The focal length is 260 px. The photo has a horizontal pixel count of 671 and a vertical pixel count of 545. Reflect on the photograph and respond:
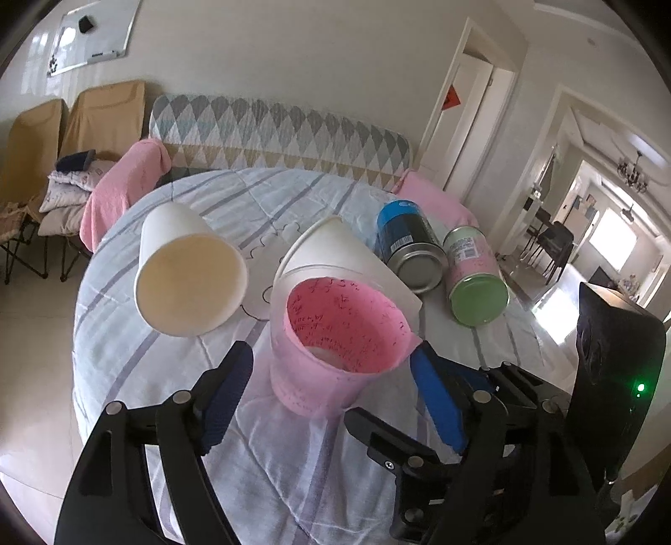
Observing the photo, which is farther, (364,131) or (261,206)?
(364,131)

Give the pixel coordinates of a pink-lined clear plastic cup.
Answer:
(336,348)

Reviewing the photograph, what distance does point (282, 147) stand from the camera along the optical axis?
3.938ft

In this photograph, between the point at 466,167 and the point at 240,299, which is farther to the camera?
the point at 466,167

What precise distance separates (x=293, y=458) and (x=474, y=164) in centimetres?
287.3

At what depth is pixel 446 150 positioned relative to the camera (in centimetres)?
239.0

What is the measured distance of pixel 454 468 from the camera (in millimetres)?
77

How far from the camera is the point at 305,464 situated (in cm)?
10.9

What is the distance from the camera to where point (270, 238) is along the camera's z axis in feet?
0.86

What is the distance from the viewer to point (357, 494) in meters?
0.10

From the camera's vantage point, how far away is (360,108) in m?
1.39

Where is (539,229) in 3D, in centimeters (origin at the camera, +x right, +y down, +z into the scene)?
(339.9, -75.2, 313.0)

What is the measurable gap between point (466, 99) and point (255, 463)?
123.07 inches

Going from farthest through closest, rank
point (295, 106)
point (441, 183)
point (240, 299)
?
point (441, 183) > point (295, 106) > point (240, 299)

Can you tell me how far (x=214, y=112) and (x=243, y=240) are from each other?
3.763ft

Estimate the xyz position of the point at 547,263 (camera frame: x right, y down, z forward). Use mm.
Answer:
(3505, -212, 3063)

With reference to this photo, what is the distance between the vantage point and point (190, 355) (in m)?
0.14

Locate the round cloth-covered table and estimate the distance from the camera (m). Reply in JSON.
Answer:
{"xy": [147, 319], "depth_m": 0.122}

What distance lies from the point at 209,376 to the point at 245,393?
0.06 metres

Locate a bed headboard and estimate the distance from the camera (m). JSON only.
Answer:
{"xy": [277, 125], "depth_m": 1.136}
